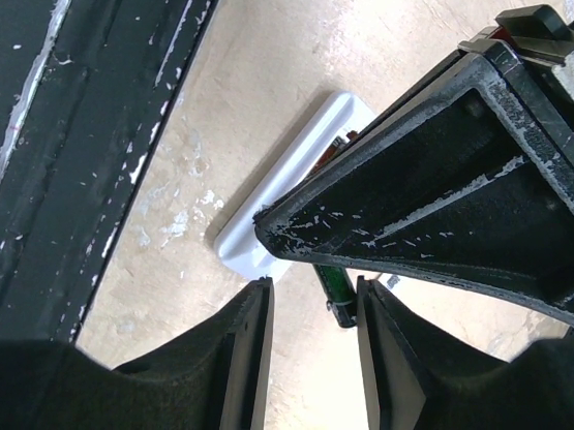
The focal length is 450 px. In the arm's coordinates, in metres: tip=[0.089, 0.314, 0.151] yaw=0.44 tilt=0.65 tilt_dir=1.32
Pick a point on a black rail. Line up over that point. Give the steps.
Black rail: at (29, 89)
Spot straight below the gripper: (212, 164)
Offset right in the picture ≈ -0.086 m
Offset up in the picture ≈ 0.049 m
Picture right, in the arm's axes = (cos(yaw), sin(yaw)) = (cos(0.44), sin(0.44)) = (0.905, 0.426)
Picture up, in the arm's axes = (-sin(yaw), cos(yaw)) = (-0.426, 0.905)
Move = offset right × picture right + offset up × picture up = -0.086 × (0.905, 0.426) + 0.049 × (-0.426, 0.905) = (-0.099, 0.008) m
Goal = tip + move = (0.089, 0.314) + (-0.099, 0.008) = (-0.010, 0.322) m
Length of the move = √((-0.099)² + 0.008²) = 0.099 m
Lined up already (within 0.02 m)? 0.099 ≥ 0.02, so no
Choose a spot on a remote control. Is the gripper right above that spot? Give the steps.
Remote control: at (267, 190)
Spot straight below the gripper: (212, 164)
Offset right in the picture ≈ 0.028 m
Offset up in the picture ≈ -0.015 m
Picture right, in the arm's axes = (cos(yaw), sin(yaw)) = (cos(0.44), sin(0.44)) = (0.905, 0.426)
Picture up, in the arm's axes = (-sin(yaw), cos(yaw)) = (-0.426, 0.905)
Move = offset right × picture right + offset up × picture up = 0.028 × (0.905, 0.426) + (-0.015) × (-0.426, 0.905) = (0.032, -0.002) m
Goal = tip + move = (0.089, 0.314) + (0.032, -0.002) = (0.121, 0.312) m
Length of the move = √(0.032² + (-0.002)²) = 0.032 m
Lined up (within 0.02 m)? 0.032 ≥ 0.02, so no
